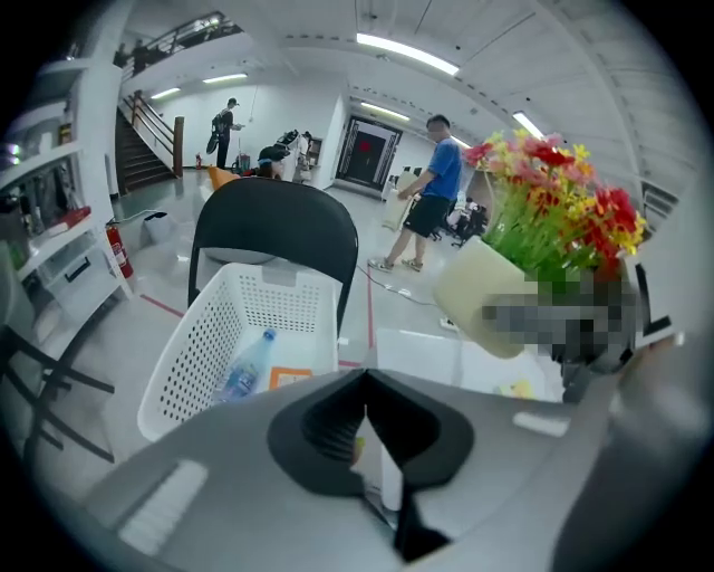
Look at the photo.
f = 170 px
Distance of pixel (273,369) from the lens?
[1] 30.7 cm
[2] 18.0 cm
1

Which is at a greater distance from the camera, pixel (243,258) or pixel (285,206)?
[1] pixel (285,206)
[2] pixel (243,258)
2

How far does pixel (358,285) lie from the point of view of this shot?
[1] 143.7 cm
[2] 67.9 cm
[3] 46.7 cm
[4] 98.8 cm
1

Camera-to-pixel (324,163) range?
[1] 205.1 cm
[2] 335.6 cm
2

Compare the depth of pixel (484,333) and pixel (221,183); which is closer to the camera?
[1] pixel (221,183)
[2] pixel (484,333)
2

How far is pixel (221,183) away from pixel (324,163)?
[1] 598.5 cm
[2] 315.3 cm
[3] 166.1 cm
2

